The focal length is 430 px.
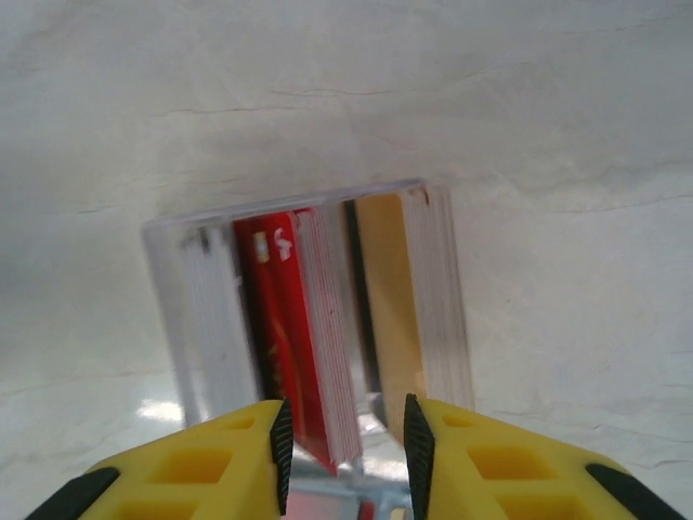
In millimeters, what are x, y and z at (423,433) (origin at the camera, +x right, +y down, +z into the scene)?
(15, 31, 77)

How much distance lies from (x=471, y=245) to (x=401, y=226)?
8.8 cm

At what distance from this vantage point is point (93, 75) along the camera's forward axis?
0.191 metres

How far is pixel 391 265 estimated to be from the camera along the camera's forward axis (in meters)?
0.124

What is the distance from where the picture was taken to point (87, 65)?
190mm

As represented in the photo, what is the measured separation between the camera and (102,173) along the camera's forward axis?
196 mm

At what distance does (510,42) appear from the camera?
0.180 metres

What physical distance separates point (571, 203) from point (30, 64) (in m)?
0.251

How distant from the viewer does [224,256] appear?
0.467ft

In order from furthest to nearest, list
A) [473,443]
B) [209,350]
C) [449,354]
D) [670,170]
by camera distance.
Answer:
[670,170], [209,350], [449,354], [473,443]

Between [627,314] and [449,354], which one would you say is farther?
[627,314]

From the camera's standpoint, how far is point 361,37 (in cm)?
18.3

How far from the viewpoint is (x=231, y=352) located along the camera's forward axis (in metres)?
0.146

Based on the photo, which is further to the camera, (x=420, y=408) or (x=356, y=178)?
(x=356, y=178)

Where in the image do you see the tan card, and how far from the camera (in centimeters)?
[384, 293], 12.9 centimeters

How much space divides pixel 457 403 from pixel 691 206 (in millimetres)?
153

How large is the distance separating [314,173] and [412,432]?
0.429ft

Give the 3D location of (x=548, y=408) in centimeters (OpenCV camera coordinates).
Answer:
(9.9, 7.0, 20.1)
